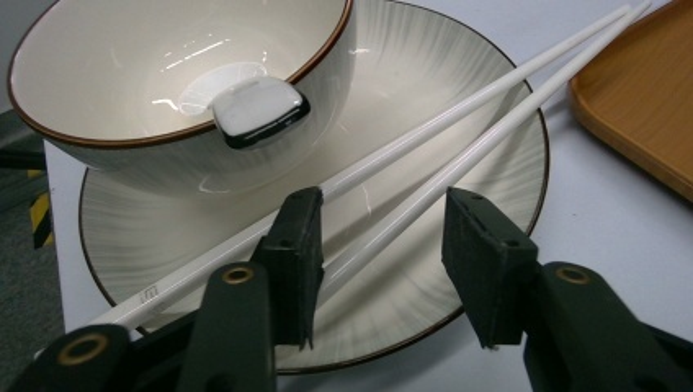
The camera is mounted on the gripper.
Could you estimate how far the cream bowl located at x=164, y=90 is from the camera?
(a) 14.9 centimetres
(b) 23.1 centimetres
(a)
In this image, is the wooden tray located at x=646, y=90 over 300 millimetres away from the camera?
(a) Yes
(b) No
(b)
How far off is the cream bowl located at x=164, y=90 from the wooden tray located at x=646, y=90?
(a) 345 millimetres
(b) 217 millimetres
(b)
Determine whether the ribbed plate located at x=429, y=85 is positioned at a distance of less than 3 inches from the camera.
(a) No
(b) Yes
(a)
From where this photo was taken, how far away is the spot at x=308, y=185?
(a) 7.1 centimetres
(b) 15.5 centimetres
(b)
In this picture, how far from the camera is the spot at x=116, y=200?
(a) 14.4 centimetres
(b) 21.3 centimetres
(a)
